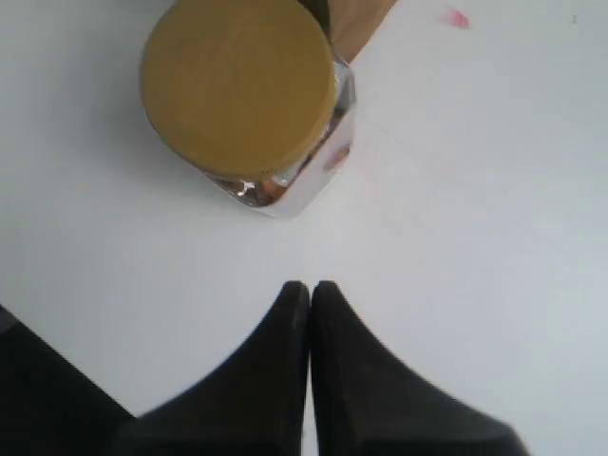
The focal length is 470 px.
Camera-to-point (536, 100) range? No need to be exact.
15 in.
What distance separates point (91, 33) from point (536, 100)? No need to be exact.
15 in.
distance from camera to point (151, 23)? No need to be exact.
16 in.
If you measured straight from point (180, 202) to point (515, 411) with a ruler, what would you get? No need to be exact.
12 in.
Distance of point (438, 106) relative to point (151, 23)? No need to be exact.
10 in.
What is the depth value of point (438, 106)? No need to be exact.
15 in.
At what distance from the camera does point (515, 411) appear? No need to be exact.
14 in.
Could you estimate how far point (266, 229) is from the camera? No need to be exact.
15 in.
